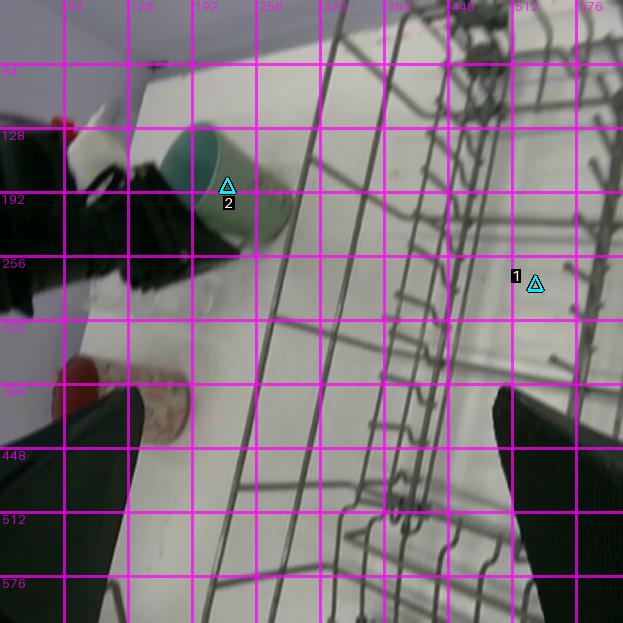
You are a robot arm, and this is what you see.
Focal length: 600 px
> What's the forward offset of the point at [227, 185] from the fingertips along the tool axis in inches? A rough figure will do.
14
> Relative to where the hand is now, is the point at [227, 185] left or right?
left
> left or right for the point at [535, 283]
right
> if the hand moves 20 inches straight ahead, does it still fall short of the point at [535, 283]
Nope.
